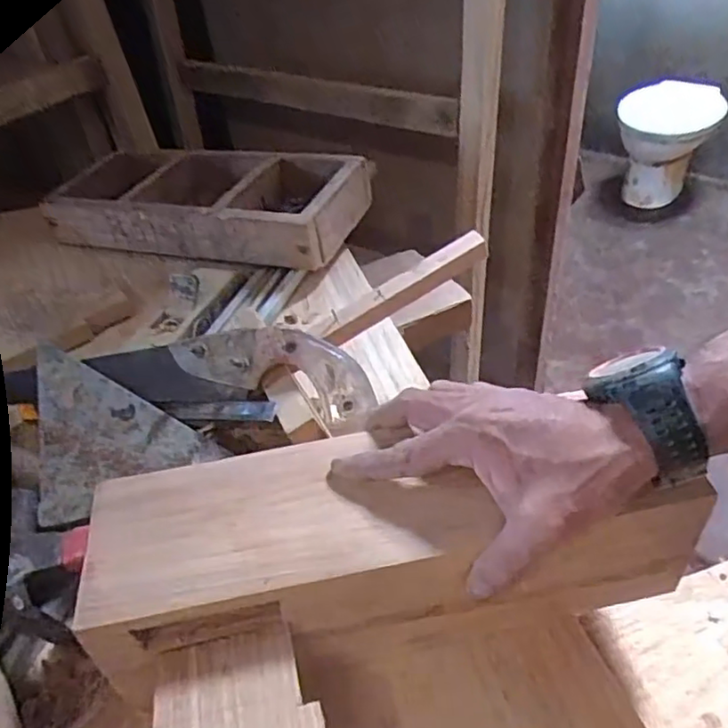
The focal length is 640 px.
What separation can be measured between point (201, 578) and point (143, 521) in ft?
0.187

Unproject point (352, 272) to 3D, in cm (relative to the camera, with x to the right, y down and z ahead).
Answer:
(-1.3, -10.6, 73.9)

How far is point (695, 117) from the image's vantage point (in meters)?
2.259

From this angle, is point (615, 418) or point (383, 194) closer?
point (615, 418)

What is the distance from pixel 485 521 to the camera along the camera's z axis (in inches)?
13.92

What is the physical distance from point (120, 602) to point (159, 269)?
517 millimetres

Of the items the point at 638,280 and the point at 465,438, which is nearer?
the point at 465,438

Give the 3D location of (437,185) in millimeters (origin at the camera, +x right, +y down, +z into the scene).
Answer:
(142, -346, 1232)

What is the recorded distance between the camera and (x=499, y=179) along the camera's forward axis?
102.4 cm

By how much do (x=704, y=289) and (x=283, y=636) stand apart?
6.276 ft

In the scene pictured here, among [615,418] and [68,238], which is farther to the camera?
[68,238]

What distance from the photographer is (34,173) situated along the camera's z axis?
3.856 feet

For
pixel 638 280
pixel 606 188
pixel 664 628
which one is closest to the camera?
pixel 664 628

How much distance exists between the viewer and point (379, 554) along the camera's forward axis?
348mm

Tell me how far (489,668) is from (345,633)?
0.094 metres

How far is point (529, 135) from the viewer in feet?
3.276

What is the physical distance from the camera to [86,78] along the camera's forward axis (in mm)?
1024

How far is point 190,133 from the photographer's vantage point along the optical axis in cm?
130.0

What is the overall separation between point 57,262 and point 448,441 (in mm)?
648

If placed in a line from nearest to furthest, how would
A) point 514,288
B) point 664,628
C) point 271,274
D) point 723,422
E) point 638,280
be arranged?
point 723,422
point 664,628
point 271,274
point 514,288
point 638,280

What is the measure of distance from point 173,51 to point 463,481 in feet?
3.324

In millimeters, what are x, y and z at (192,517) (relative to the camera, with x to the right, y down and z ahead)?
(-101, 90, 374)

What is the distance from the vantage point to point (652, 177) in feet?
6.749
